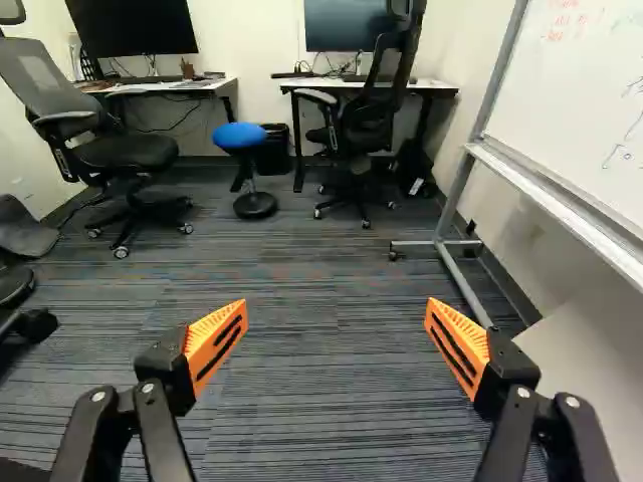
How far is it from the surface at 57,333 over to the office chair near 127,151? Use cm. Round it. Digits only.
97
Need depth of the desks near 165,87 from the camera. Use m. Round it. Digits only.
1.58
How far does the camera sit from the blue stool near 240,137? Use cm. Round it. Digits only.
141
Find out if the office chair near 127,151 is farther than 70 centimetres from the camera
yes
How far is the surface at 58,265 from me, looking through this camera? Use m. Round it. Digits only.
1.39
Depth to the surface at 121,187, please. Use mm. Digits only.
1365
